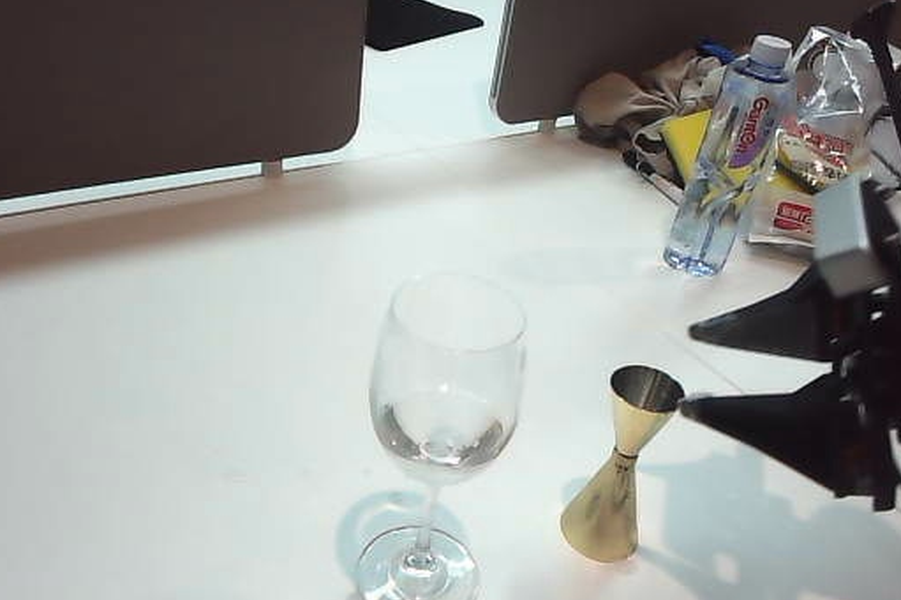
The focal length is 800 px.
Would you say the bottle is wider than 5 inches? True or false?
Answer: False.
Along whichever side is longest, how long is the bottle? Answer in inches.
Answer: 9.5 inches.
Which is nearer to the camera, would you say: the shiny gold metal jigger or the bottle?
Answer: The shiny gold metal jigger.
